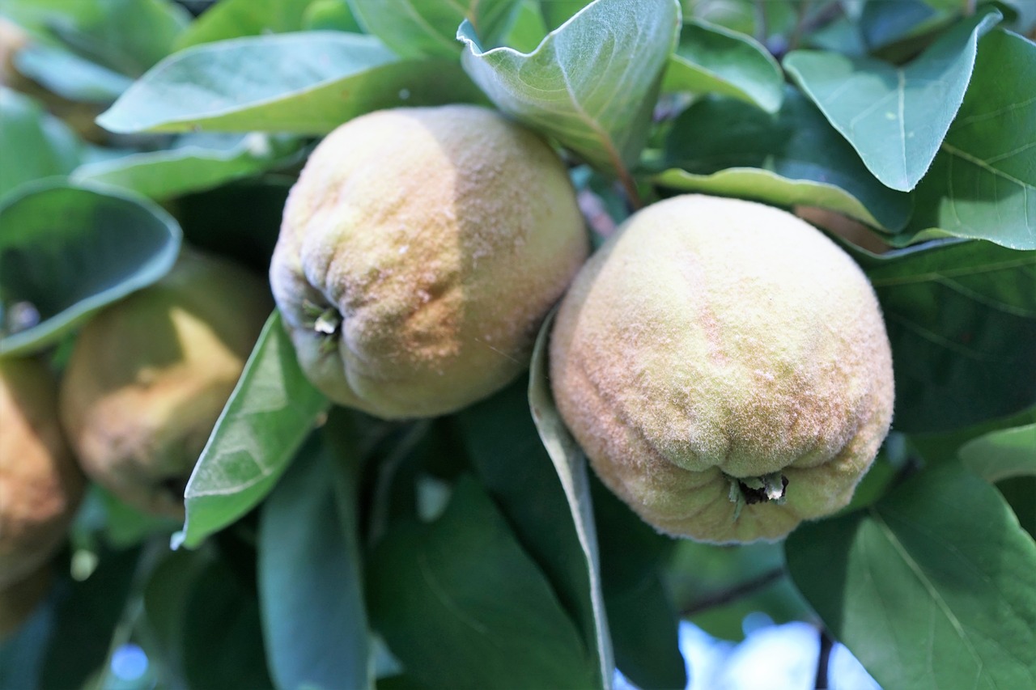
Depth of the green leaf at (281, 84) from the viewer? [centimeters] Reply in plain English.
The green leaf at (281, 84) sits about 34.4 cm away.
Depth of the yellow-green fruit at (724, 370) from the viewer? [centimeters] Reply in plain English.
The yellow-green fruit at (724, 370) sits about 26.9 cm away.
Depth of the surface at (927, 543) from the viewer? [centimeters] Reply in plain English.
The surface at (927, 543) sits about 31.6 cm away.
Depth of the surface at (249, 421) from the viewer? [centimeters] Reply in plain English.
The surface at (249, 421) sits about 31.8 cm away.
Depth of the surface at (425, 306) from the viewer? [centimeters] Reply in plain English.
The surface at (425, 306) sits about 29.2 cm away.
